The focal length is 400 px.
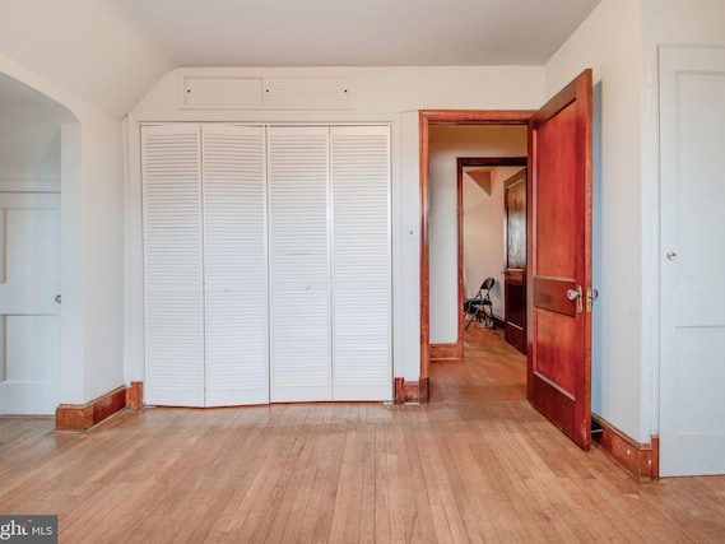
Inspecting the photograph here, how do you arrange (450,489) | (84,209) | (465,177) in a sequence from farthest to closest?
1. (465,177)
2. (84,209)
3. (450,489)

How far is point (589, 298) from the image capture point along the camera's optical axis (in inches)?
84.2

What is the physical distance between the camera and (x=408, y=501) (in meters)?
1.84

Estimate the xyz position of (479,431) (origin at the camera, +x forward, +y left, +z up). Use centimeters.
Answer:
(257, -75, -102)

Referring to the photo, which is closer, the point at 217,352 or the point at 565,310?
the point at 565,310

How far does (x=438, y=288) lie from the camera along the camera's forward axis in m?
4.53

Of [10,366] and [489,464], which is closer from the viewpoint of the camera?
[489,464]

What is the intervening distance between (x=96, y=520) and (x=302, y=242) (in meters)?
1.95

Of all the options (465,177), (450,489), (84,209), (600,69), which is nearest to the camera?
(450,489)

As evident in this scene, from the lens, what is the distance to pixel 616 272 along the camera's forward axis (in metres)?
2.16

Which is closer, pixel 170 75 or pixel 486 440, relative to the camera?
pixel 486 440

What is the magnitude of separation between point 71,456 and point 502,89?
3700 mm

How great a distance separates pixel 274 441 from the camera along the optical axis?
249 cm

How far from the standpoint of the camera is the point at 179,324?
307 centimetres

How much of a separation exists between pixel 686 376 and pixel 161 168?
3.55m

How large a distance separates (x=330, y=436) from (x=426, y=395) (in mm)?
866

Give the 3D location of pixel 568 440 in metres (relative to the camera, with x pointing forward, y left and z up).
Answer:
(2.39, -1.24, -1.01)

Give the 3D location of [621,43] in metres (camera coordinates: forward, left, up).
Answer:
(2.07, -1.36, 1.20)

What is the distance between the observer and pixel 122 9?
233 centimetres

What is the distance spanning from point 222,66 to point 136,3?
779mm

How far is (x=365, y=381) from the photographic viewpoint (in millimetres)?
3077

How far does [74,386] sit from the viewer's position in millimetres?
2724

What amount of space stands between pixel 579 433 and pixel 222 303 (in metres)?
2.51
